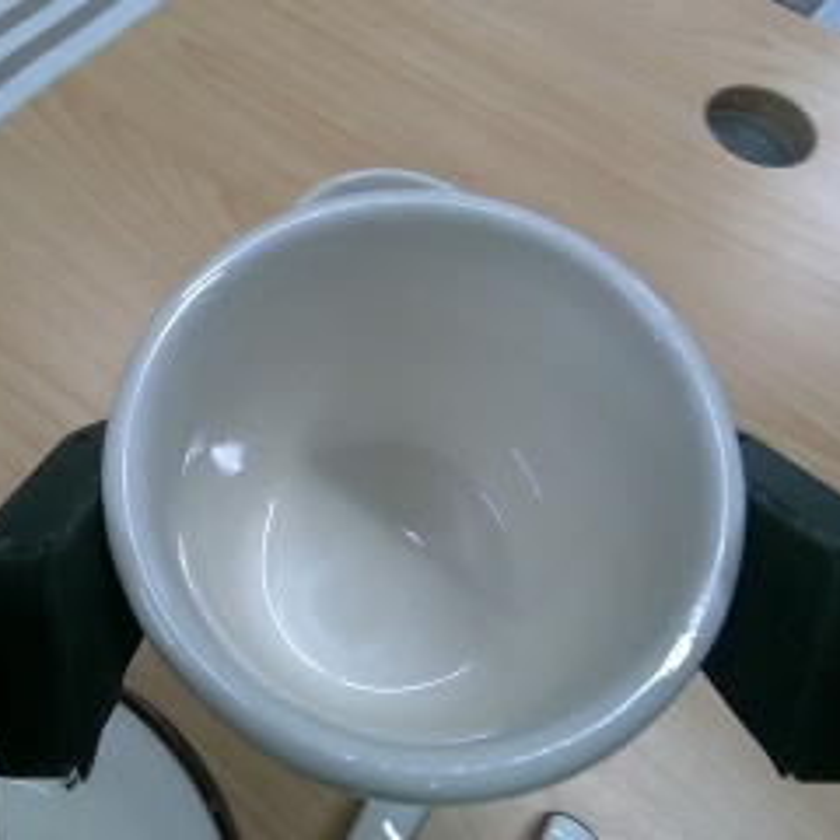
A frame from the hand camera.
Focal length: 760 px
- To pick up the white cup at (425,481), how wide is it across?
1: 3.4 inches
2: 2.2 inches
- 2
